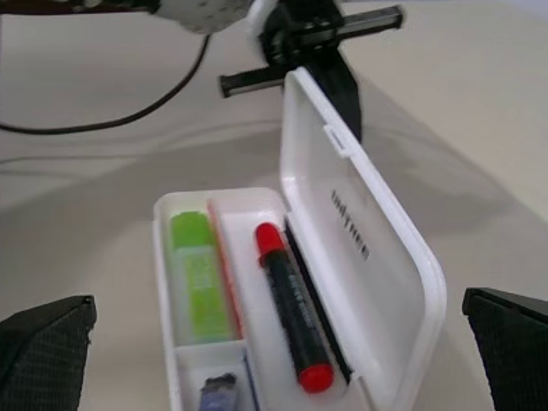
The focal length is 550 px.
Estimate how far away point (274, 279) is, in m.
0.311
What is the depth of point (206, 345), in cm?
27.0
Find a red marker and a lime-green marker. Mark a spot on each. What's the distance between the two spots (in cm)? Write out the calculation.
Red marker: at (294, 310), depth ≈ 28.7 cm
Lime-green marker: at (201, 314), depth ≈ 28.9 cm
Offset across the image ≈ 4.9 cm
Depth offset = 28.9 − 28.7 = 0.2 cm
Total distance = √(offset across the image² + depth offset²) = √(4.9² + 0.2²) = 4.9 cm
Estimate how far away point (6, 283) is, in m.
0.320
